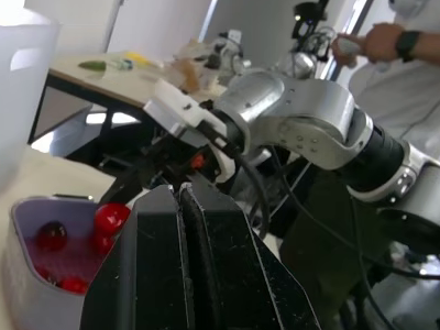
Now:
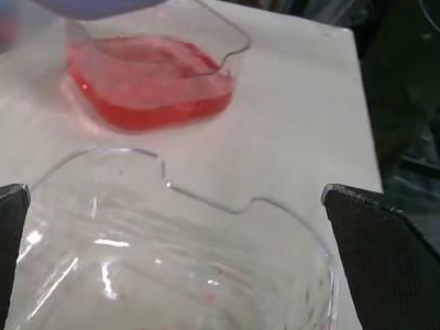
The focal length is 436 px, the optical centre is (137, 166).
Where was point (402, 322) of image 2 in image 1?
on the gripper
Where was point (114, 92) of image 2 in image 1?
[46, 316]
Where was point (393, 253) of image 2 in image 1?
on the gripper
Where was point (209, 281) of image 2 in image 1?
out of view
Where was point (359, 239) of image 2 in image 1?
on the gripper
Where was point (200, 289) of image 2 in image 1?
out of view
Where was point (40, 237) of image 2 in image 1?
out of view
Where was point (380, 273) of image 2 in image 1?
on the gripper
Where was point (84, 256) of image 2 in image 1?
out of view
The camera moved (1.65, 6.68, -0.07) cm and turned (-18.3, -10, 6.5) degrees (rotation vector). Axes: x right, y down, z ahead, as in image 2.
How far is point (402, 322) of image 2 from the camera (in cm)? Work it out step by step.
In image 1: it moves with the camera, so can't triangulate
Estimated depth ≈ 7.3 cm
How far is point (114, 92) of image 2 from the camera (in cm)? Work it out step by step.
In image 1: (46, 316)
Lens distortion: small
Without the rotation = (46, 316) rotated by (18.3, 10, -6.5) degrees = (135, 174)
Parallax in y = 174 - 92 = 82 px
Pixels from centre = 174 - 166 = 8 px
Depth = (focal length · move down - pixels from centre · move ahead) / parallax = (436 · 6.68 - 8 · (-0.07)) / 82 = (2912.48 - (-0.56)) / 82 = 2913.04 / 82 = 35.5 cm
